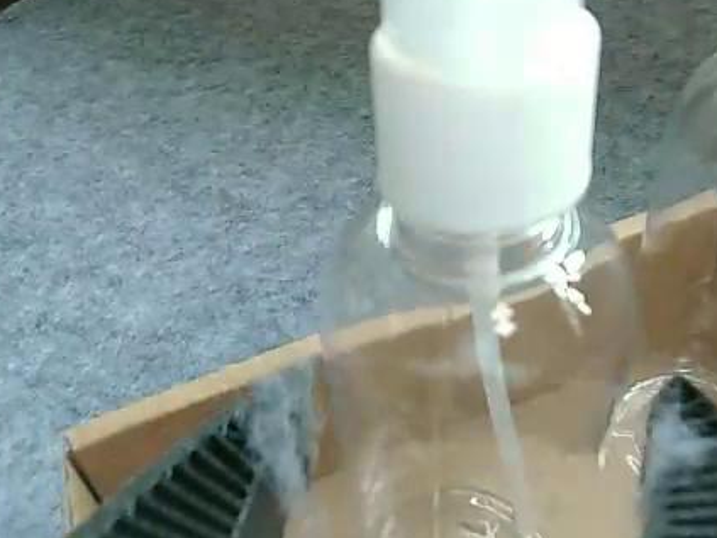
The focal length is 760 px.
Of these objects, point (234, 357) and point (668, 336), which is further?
point (234, 357)

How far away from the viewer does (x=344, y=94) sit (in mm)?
299

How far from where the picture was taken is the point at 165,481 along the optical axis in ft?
0.325

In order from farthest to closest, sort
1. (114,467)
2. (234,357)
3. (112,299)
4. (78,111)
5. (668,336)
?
(78,111) → (112,299) → (234,357) → (668,336) → (114,467)

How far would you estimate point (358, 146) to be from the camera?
10.75 inches

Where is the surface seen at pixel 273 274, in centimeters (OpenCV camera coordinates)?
(-2.6, 0.2, 23.0)

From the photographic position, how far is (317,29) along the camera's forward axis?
338mm

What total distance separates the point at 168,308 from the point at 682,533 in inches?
6.53

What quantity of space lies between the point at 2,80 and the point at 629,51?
0.263 m

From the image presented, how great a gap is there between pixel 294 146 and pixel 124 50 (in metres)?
0.119

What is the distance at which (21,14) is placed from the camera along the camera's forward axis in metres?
0.382

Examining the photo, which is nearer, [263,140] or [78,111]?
[263,140]

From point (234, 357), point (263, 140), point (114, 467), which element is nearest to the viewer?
point (114, 467)

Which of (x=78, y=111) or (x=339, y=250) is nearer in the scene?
(x=339, y=250)

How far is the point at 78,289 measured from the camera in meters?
0.233

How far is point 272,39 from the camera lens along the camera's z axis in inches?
13.26

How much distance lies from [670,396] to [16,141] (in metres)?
0.267

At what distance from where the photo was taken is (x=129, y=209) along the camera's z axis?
25.9 centimetres

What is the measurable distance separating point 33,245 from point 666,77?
0.230 m

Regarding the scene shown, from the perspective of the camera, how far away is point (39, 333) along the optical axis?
221mm

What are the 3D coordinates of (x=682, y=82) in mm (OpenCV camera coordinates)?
(116, -67, 280)

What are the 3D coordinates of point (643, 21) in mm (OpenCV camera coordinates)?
(114, -99, 312)

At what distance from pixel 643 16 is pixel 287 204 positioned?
17.2 centimetres
